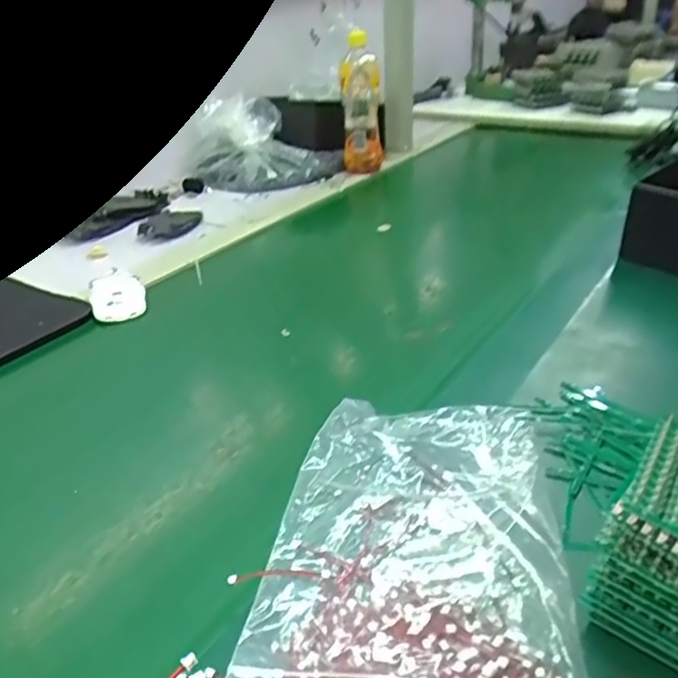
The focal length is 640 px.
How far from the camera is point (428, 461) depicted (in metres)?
0.450

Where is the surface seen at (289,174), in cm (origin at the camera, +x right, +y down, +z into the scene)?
(-8.3, -27.7, 107.9)

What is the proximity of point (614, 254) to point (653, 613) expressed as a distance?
47.5 centimetres

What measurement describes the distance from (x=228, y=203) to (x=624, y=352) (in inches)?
27.09

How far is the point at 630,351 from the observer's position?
0.576 metres

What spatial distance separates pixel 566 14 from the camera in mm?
2149

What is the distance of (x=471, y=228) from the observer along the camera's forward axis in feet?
5.338

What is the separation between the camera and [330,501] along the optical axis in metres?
0.423

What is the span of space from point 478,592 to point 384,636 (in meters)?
0.073

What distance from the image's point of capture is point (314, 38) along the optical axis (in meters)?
1.265

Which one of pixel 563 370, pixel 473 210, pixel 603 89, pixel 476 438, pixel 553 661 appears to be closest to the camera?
pixel 553 661

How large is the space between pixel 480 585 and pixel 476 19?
4.985 feet

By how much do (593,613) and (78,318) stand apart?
57.5cm

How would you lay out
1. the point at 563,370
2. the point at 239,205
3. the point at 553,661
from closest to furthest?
the point at 553,661, the point at 563,370, the point at 239,205

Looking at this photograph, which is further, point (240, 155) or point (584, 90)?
point (584, 90)

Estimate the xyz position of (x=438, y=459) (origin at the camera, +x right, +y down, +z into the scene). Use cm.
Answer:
(6.9, 8.4, 44.6)

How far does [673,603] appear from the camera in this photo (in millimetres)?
306

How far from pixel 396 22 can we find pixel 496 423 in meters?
0.900

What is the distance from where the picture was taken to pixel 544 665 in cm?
32.2

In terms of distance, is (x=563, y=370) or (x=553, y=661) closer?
(x=553, y=661)

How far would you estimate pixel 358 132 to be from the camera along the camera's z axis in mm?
1091

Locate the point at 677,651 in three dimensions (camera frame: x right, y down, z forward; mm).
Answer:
(165, 152, 314)

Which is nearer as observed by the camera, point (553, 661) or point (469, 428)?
point (553, 661)
